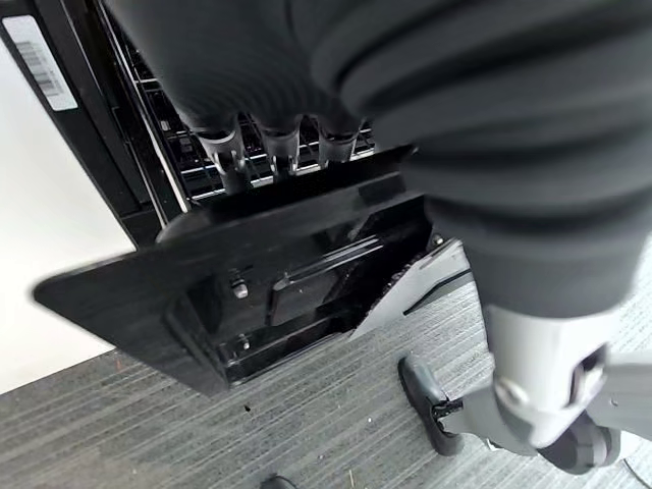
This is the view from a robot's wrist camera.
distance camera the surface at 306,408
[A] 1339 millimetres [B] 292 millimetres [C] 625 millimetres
C
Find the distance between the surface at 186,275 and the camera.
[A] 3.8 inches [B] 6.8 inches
A
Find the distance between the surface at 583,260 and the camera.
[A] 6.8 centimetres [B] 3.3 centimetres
A
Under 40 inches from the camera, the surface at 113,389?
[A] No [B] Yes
B
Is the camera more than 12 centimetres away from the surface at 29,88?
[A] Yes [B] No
A
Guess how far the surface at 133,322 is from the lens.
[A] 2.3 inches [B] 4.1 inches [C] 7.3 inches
B
